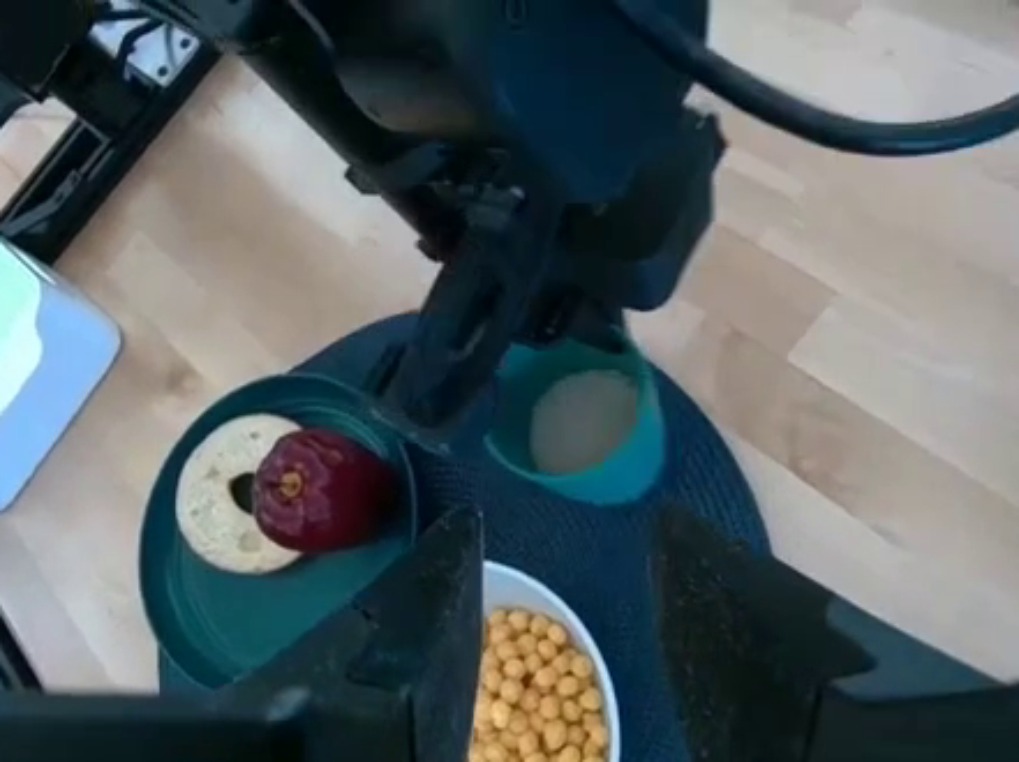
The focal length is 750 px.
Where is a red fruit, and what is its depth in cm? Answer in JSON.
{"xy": [324, 488], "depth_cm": 40.4}
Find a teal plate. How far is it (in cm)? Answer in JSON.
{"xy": [227, 615], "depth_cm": 48.2}
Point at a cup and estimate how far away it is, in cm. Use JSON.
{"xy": [613, 483], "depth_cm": 37.6}
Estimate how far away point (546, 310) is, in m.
0.281
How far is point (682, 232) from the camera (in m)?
0.234
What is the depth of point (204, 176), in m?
0.612
